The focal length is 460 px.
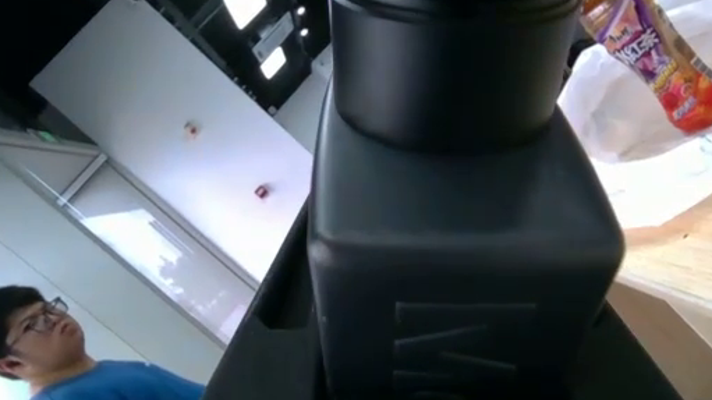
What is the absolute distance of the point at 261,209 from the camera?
3.539m

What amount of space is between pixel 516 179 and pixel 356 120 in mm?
24

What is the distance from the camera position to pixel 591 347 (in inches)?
2.93

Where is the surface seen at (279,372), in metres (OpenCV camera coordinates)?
(-0.012, 0.027, 0.072)

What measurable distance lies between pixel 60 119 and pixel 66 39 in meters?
0.577

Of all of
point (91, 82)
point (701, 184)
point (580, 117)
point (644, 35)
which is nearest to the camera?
point (701, 184)

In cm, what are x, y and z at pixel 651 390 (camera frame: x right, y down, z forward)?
(4.6, 3.0, 6.7)

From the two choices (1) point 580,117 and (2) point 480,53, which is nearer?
(2) point 480,53

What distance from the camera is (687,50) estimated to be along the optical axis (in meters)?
0.459

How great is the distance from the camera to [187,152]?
350.2 cm

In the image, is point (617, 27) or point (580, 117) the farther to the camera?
point (580, 117)

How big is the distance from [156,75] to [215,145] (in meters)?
0.650

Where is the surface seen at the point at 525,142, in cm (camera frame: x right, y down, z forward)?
(2.4, -0.8, 6.3)

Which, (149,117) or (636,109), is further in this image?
(149,117)

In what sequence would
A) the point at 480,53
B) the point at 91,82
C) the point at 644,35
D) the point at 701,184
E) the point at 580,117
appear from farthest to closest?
the point at 91,82 > the point at 580,117 > the point at 644,35 > the point at 701,184 > the point at 480,53

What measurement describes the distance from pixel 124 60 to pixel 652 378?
3922 mm

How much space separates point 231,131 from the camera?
349.2cm

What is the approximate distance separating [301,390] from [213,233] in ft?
11.887

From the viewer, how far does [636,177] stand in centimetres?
45.3

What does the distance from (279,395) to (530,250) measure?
0.043 meters

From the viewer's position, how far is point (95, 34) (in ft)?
11.131

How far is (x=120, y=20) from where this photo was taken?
339.5cm

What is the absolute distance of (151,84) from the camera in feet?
11.322
